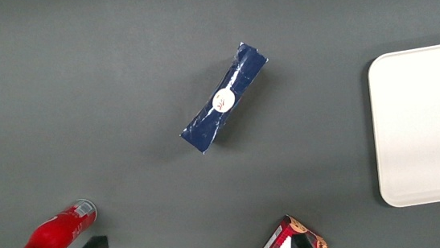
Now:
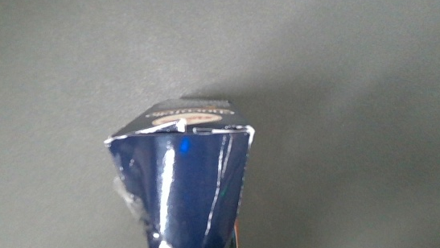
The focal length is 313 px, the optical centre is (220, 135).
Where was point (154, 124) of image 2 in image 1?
moved
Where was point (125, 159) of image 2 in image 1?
moved
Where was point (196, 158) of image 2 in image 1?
moved
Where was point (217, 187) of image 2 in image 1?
moved
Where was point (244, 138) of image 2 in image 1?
moved
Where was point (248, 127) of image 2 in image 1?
moved
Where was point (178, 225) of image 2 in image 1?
moved
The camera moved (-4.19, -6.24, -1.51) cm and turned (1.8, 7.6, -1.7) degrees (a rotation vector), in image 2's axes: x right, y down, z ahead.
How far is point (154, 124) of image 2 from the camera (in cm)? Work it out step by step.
In image 1: it moved, so can't triangulate
Estimated depth ≈ 9.3 cm
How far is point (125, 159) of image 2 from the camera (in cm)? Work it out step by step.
In image 1: it moved, so can't triangulate
Estimated depth ≈ 8.3 cm
